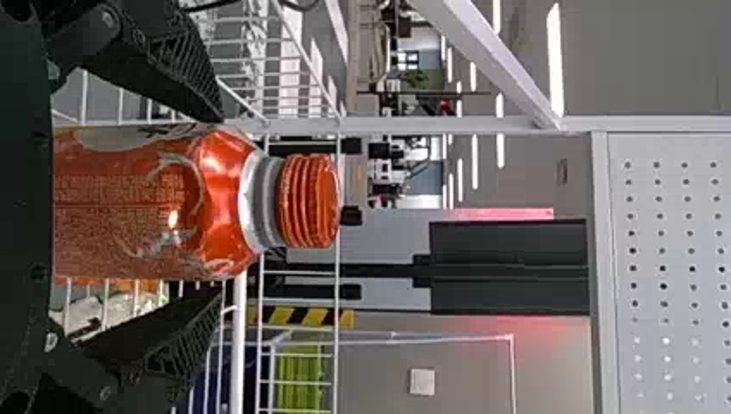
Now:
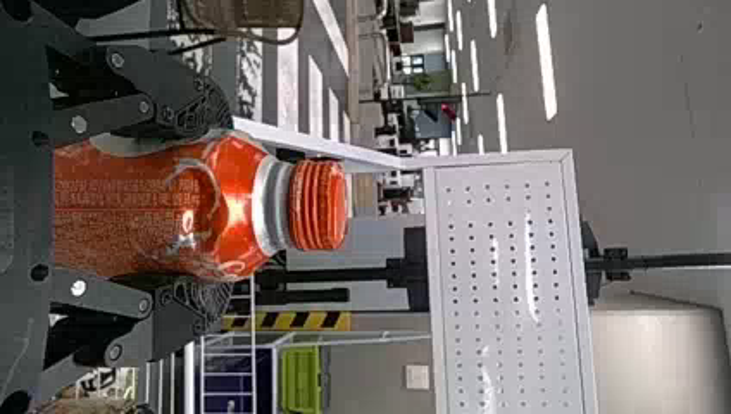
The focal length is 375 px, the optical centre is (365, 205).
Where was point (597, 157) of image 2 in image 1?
hidden
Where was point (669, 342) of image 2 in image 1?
hidden
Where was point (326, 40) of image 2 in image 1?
[329, 26]
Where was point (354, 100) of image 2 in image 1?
[351, 90]
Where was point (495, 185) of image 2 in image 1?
[696, 161]
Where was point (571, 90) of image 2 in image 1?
[581, 93]
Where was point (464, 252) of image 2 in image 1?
[650, 253]
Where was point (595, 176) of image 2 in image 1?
hidden
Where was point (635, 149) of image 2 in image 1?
hidden
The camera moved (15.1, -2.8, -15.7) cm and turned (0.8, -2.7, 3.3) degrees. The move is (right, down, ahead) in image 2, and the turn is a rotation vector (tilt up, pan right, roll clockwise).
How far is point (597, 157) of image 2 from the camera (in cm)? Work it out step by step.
Same point in image 1: hidden, so can't triangulate
Depth ≈ 305.5 cm
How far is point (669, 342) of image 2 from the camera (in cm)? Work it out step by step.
Same point in image 1: hidden, so can't triangulate
Depth ≈ 184.9 cm
